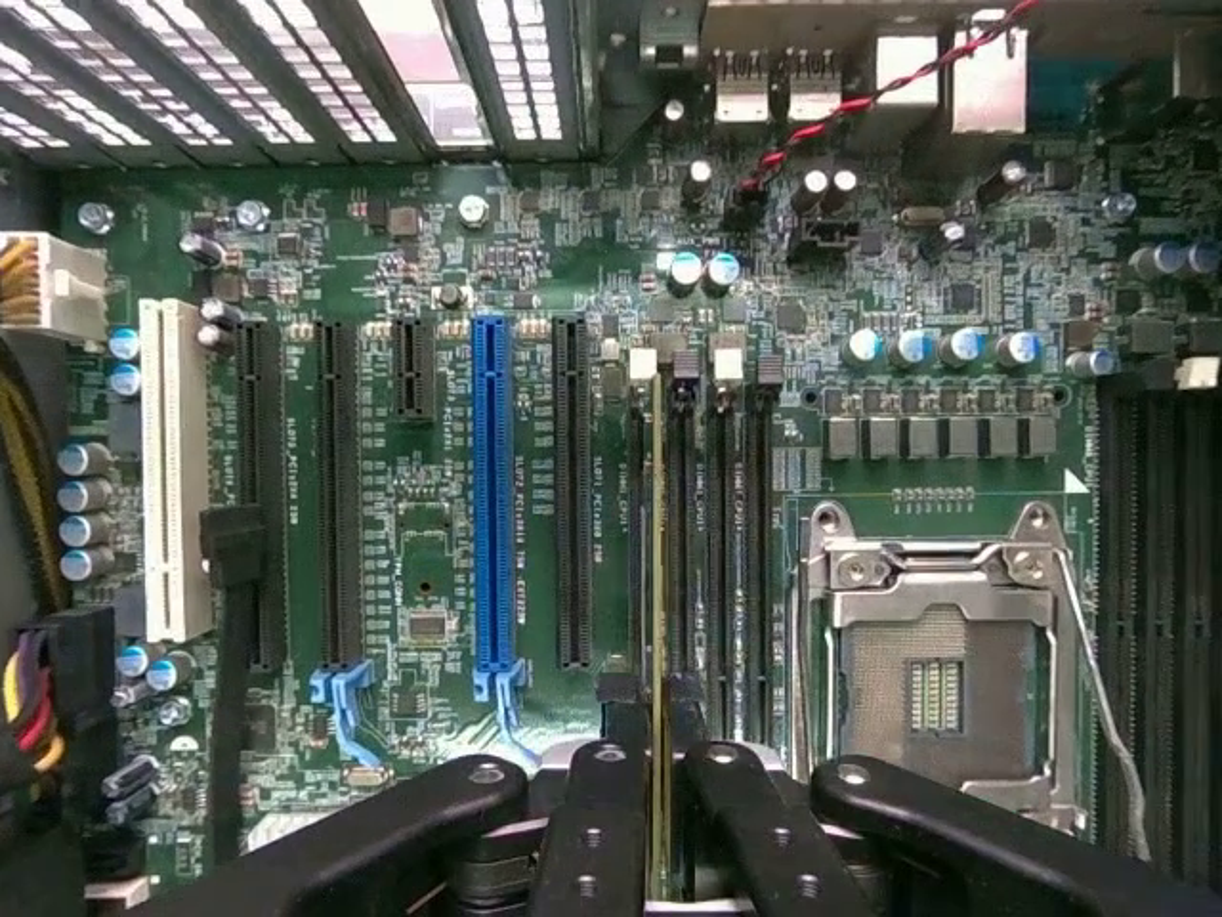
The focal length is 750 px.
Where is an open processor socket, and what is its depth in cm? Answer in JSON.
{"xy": [938, 669], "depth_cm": 20.0}
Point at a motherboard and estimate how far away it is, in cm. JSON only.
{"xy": [421, 342], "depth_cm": 19.3}
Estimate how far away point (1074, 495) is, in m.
0.201
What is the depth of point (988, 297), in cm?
20.1
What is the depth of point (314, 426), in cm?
20.1
